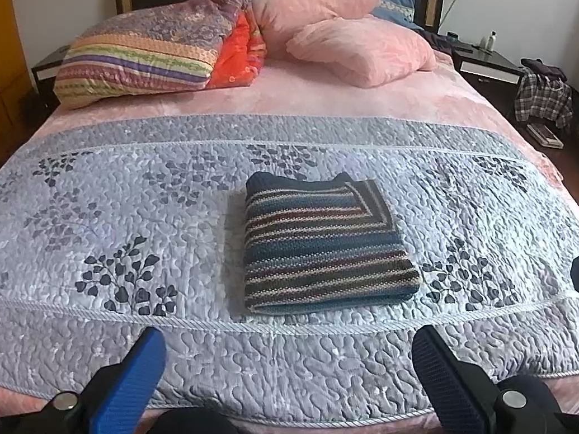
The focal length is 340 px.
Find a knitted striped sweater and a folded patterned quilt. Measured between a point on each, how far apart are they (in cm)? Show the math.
Knitted striped sweater: pixel (324, 246), depth ≈ 52.2 cm
Folded patterned quilt: pixel (155, 45), depth ≈ 85.7 cm
Difference in the image plane ≈ 74.4 cm
Depth difference = 85.7 − 52.2 = 33.5 cm
Total distance = √(difference in the image plane² + depth difference²) = √(74.4² + 33.5²) = 81.6 cm
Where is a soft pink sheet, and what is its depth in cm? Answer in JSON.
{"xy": [345, 95], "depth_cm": 103.7}
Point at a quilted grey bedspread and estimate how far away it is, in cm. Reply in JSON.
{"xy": [121, 201], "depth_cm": 64.6}
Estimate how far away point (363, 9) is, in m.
1.175
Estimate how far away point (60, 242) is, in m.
0.559
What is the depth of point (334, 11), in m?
1.118
